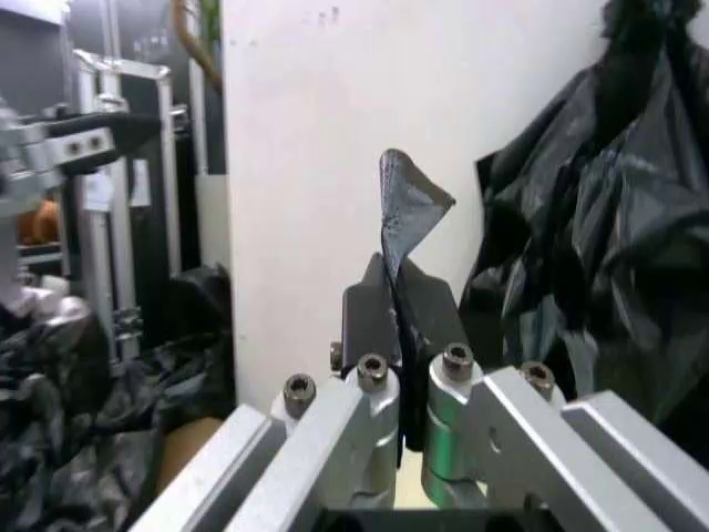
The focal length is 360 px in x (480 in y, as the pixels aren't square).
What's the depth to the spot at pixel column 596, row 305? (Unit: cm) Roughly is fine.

37

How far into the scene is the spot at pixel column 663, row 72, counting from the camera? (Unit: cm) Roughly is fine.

33

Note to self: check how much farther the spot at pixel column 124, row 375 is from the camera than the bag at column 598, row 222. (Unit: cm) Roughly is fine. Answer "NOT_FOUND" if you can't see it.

53

